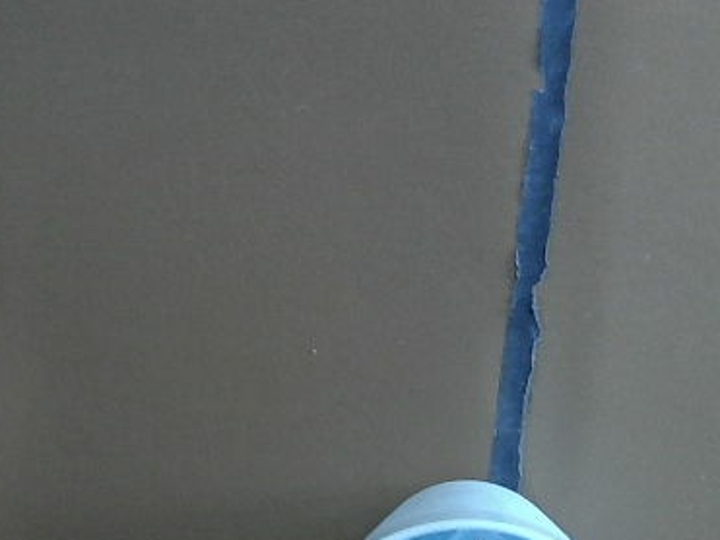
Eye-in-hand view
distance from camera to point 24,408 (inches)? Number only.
11

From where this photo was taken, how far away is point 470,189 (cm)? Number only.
26

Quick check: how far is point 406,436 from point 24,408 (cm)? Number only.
12

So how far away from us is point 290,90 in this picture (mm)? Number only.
264

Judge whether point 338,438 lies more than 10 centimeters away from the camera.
yes

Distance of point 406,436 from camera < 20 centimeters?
no

